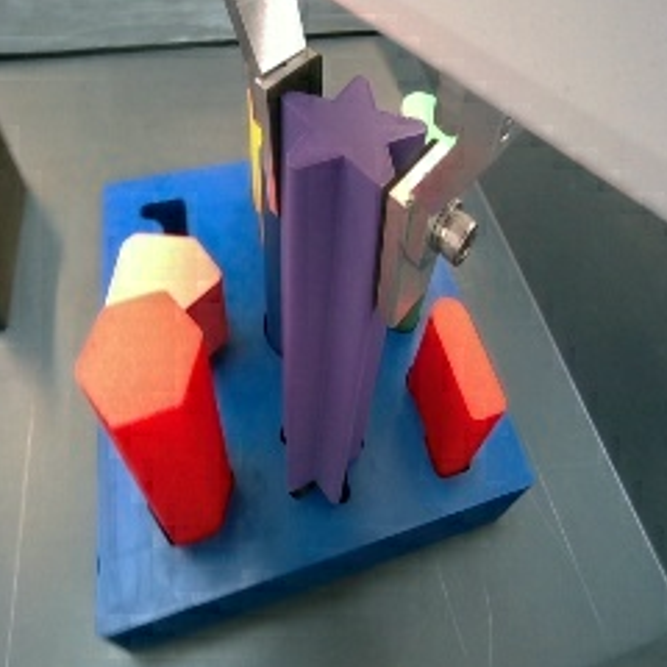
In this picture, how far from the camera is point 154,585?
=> Somewhere near 7.9 in.
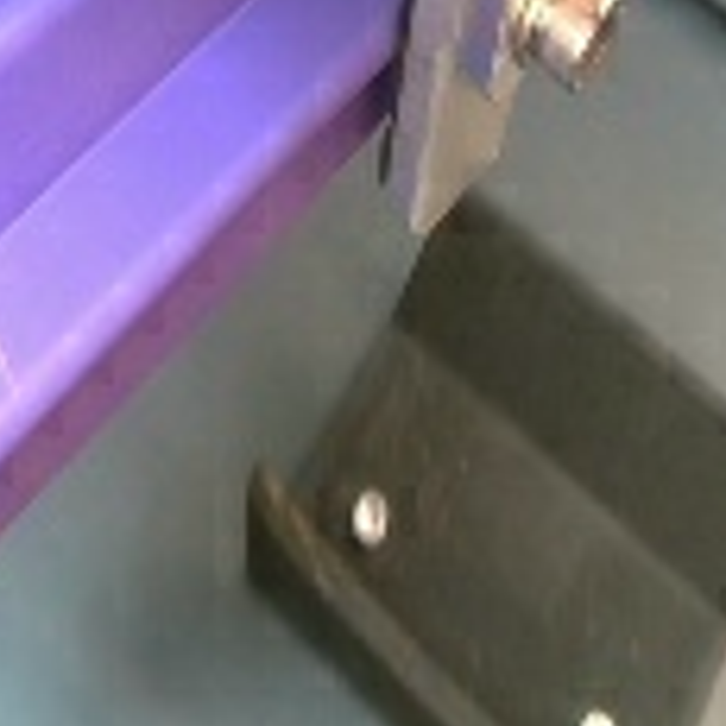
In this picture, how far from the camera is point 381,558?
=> Somewhere near 11.6 in.
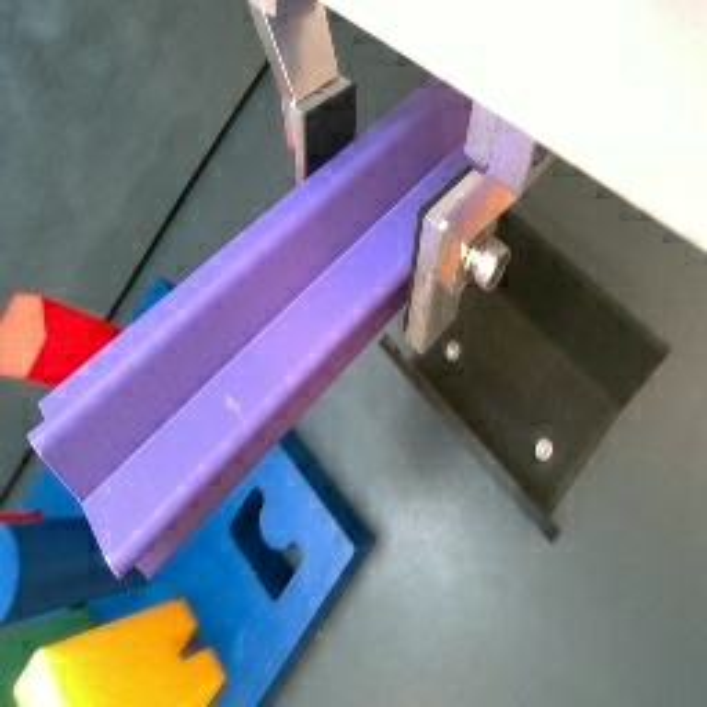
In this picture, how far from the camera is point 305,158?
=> Somewhere near 5.9 in.
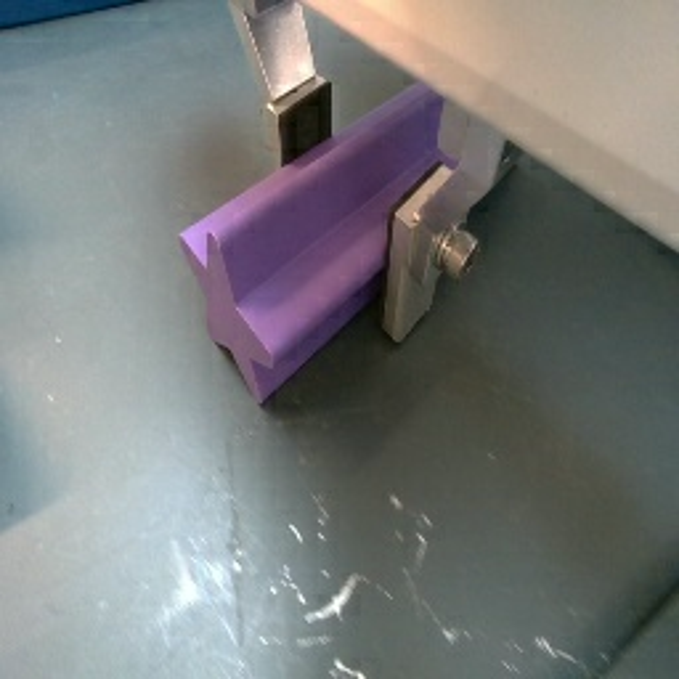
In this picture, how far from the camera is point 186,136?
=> Somewhere near 7.2 in.
